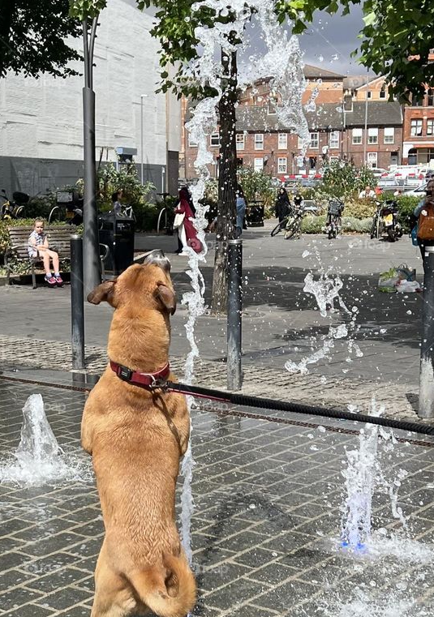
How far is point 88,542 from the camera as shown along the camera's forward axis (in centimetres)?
520

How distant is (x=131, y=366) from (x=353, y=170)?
45.5m

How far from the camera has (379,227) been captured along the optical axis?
117 feet

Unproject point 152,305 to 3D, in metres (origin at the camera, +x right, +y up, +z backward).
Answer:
(-0.25, 0.01, -3.78)

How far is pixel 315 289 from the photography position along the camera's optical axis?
1857cm

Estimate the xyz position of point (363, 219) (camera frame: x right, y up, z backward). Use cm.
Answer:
(578, 351, -3887)

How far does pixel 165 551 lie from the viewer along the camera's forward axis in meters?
3.32

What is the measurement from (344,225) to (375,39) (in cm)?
2823

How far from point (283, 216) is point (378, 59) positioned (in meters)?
26.6

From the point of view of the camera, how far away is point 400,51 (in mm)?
10480

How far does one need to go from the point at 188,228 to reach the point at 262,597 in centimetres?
1618

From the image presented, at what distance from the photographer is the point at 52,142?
36229mm

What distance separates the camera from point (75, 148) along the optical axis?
38112mm

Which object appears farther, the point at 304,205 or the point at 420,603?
the point at 304,205

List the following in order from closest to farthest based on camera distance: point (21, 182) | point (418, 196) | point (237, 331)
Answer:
1. point (237, 331)
2. point (21, 182)
3. point (418, 196)

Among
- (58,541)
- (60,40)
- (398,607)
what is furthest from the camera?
(60,40)

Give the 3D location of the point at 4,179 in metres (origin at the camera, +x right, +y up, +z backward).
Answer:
(-7.26, 4.40, -33.04)

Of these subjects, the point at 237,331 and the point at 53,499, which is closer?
the point at 53,499

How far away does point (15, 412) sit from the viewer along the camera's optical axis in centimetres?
841

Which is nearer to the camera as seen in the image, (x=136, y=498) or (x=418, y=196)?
(x=136, y=498)

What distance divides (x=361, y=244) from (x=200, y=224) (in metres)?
12.3

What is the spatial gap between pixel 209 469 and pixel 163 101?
4055cm

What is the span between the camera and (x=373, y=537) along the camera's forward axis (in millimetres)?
5372
